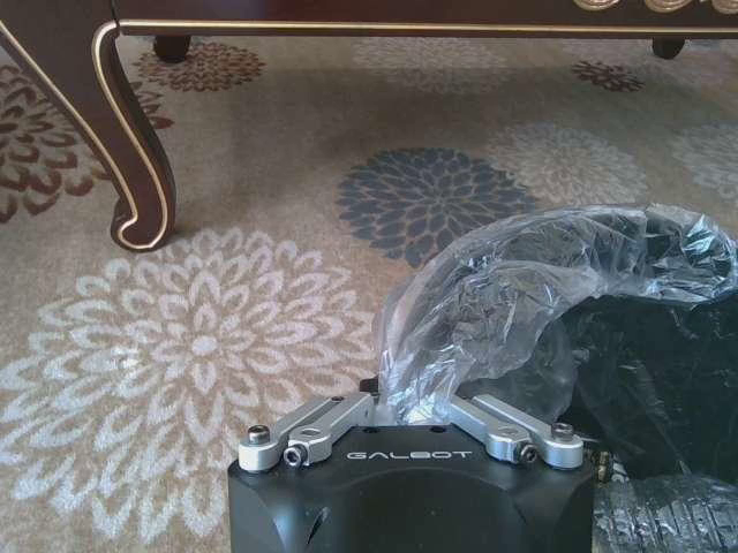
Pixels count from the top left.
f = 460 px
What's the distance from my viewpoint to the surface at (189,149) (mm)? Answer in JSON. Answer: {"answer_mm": 877}
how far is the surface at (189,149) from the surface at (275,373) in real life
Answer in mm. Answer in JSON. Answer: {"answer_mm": 541}
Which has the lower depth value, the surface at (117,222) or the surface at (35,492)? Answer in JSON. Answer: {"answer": "surface at (35,492)"}
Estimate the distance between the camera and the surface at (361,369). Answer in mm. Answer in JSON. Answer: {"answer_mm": 577}
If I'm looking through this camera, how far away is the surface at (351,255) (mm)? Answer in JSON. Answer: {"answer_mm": 717}
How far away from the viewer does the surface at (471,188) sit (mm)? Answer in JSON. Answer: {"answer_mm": 873}
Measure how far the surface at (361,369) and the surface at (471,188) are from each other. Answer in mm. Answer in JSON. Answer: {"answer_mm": 462}
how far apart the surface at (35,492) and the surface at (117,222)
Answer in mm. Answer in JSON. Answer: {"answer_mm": 358}
